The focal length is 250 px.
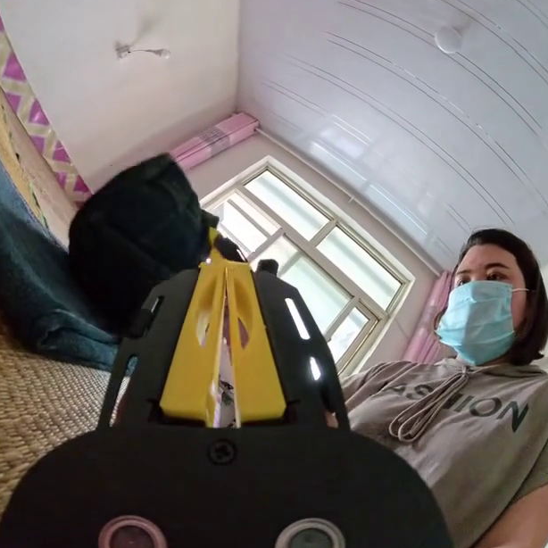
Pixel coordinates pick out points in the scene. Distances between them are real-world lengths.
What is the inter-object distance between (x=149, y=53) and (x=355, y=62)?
1978mm

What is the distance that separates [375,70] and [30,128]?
3109 mm

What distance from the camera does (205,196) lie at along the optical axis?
9.165 ft

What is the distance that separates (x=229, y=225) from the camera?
3003mm

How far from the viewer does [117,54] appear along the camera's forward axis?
4.621 feet

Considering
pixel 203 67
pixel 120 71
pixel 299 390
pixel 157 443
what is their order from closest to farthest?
pixel 157 443 → pixel 299 390 → pixel 120 71 → pixel 203 67

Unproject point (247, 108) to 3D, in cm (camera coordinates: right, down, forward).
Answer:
(-30.2, -237.1, 314.2)

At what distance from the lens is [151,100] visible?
6.902 ft

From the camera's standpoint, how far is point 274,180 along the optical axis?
335.2 centimetres

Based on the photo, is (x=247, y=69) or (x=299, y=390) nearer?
(x=299, y=390)

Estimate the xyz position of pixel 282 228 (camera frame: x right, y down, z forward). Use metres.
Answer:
(0.107, -0.534, 2.985)

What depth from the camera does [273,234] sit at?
116.85 inches

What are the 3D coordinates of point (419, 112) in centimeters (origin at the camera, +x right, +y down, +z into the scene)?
(137.0, -138.8, 180.8)

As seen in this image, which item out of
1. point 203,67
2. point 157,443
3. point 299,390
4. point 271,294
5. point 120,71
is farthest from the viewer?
point 203,67

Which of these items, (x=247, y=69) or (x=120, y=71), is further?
(x=247, y=69)

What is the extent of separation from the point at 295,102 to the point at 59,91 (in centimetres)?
253.5

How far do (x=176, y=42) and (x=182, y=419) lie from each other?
304.1 centimetres

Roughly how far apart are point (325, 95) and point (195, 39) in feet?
5.07

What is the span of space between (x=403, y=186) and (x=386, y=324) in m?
1.53

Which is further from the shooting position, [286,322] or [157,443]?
[286,322]

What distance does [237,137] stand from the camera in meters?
3.14

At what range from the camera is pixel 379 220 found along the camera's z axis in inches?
118.73

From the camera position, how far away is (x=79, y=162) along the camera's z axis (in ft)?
6.36
